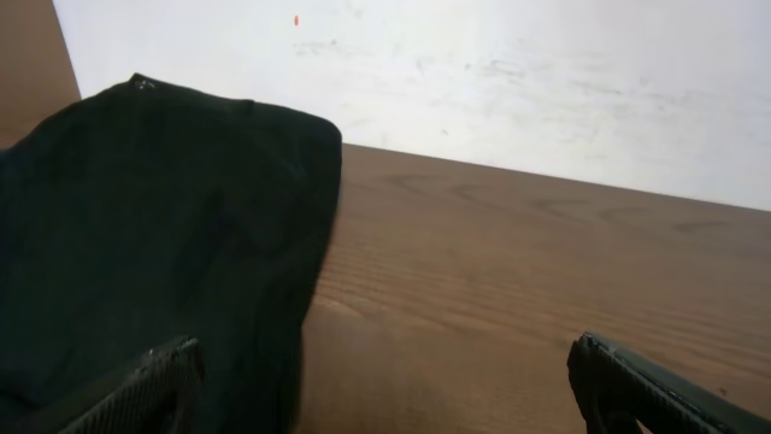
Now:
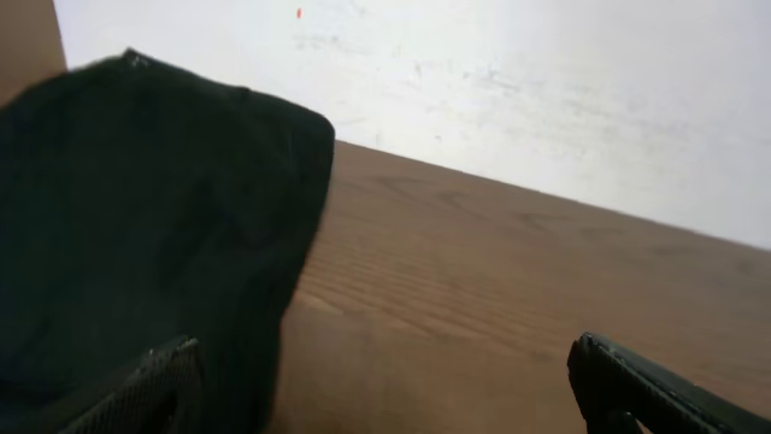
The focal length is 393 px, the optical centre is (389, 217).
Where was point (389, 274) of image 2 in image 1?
[405, 272]
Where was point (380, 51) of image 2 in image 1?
[379, 50]
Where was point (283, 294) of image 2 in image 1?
[301, 300]
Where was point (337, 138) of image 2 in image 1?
[344, 141]
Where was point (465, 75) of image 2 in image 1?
[467, 66]
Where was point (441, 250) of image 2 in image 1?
[456, 244]
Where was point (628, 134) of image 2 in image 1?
[640, 110]
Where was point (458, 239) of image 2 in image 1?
[472, 231]
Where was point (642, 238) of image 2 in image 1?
[664, 215]
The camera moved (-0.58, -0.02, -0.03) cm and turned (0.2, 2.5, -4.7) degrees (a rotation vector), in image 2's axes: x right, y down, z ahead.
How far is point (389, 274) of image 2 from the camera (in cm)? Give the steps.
Match in image 1: (405, 272)
Lens distortion: small
With the camera's turn undone = (405, 272) rotated by (-0.2, -2.5, 4.7) degrees = (383, 274)
Disparity in x = 383 - 389 = -6 px, too small to triangulate
Estimated depth ≈ 37.5 cm
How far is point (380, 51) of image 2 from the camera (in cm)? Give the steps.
Match in image 1: (379, 50)
Lens distortion: small
With the camera's turn undone = (379, 50) rotated by (-0.2, -2.5, 4.7) degrees = (376, 50)
Disparity in x = 376 - 380 = -4 px, too small to triangulate
Estimated depth ≈ 54.1 cm
